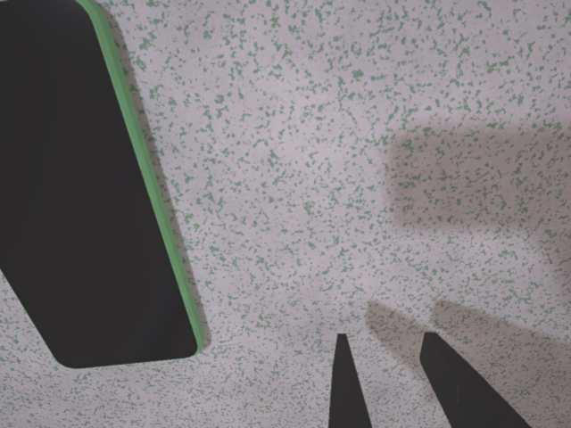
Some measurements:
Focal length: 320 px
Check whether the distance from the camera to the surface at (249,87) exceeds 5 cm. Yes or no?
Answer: Yes
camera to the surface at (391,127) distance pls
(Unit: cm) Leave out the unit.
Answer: 12.2
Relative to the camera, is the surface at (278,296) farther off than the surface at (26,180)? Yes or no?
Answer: Yes
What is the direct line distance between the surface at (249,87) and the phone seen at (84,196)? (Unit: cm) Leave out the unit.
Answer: 7.7
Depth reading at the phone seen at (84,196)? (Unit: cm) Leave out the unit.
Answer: 12.3
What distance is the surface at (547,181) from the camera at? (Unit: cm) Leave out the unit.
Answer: 13.3
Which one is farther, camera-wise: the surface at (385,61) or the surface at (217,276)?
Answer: surface at (217,276)
